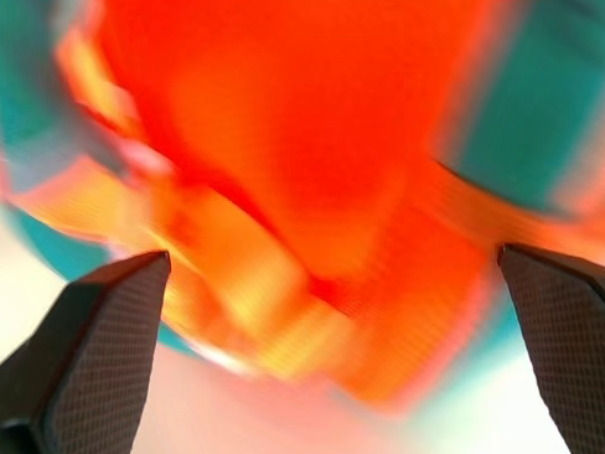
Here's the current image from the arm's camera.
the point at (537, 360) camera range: 3.6 in
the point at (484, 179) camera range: 4.0 in
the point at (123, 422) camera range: 3.1 in
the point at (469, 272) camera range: 4.2 in
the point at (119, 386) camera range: 3.1 in
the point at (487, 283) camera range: 4.2 in
